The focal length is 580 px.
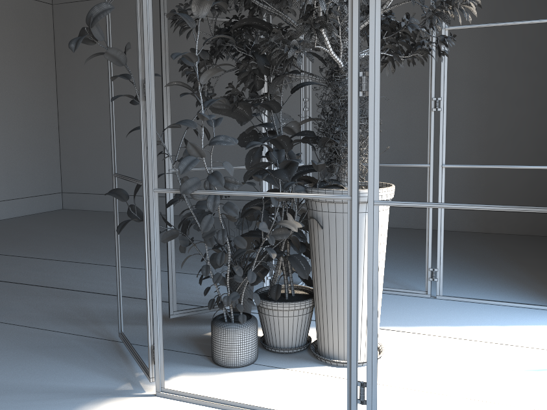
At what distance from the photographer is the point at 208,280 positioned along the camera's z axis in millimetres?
5605

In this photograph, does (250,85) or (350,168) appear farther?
(250,85)

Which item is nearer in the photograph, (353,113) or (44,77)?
(353,113)

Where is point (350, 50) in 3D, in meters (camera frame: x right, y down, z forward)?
(0.34, -0.68, 2.54)

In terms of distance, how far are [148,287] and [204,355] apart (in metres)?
0.82

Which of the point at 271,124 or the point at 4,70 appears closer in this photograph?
the point at 271,124

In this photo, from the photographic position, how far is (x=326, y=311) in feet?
11.7

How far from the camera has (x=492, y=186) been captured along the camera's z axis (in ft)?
25.8

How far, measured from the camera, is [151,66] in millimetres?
2953

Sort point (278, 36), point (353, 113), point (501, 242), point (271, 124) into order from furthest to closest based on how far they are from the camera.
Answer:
point (501, 242), point (271, 124), point (278, 36), point (353, 113)

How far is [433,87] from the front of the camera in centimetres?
472

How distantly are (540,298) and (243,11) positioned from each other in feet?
20.5

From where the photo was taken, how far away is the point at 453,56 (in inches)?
309

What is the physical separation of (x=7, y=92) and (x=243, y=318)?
7.90 metres

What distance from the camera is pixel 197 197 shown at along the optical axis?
3.07 metres

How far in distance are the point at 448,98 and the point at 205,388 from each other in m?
6.01

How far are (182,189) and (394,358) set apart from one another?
1.78 meters

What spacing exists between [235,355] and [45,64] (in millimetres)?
8611

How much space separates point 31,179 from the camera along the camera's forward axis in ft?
33.5

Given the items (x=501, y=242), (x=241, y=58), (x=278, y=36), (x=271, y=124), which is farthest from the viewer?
(x=241, y=58)

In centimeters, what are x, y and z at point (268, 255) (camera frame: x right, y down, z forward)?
(-3, 32, 369)

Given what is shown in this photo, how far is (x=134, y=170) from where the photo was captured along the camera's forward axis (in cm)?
1018

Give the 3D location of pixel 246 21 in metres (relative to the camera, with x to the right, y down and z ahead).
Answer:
(-0.17, -1.19, 3.72)
